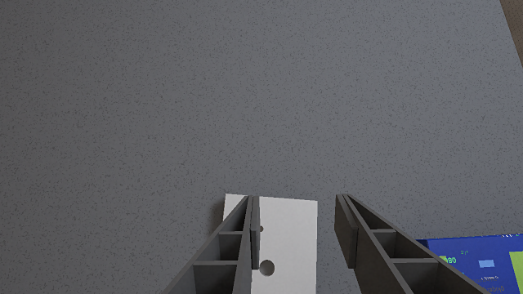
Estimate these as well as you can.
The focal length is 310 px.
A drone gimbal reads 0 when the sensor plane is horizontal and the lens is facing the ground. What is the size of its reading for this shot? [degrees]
17
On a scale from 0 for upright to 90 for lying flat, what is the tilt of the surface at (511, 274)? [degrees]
90
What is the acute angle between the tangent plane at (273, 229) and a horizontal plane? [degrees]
0
